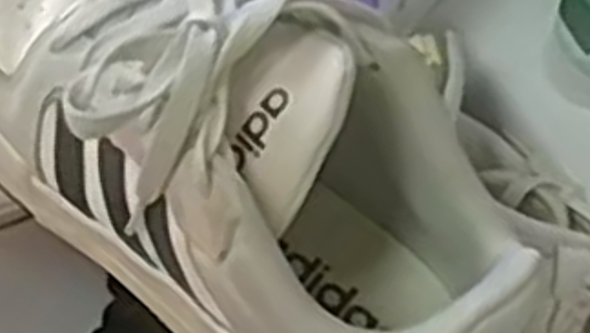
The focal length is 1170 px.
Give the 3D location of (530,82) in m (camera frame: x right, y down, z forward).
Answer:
(0.099, -0.036, 0.512)

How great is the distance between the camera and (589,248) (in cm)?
45.9

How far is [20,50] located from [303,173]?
11.3cm

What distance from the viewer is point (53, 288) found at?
518 millimetres

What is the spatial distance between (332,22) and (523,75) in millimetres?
185

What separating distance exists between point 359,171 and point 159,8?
83 mm

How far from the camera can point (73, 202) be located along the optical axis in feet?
1.256

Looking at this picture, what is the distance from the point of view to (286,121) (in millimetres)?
336

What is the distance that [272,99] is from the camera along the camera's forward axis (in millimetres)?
338

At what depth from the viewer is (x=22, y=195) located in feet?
1.271

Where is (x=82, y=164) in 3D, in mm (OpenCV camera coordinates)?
(-68, 0, 374)

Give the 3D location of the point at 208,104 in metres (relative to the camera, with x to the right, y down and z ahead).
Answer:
(-0.024, -0.017, 0.326)

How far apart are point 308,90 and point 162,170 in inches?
1.86

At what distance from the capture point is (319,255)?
0.400m

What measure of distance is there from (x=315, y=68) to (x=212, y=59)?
3.1 cm

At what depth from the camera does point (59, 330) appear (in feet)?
1.691

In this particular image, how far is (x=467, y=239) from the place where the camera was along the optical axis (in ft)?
1.217

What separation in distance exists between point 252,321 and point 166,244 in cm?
3.5
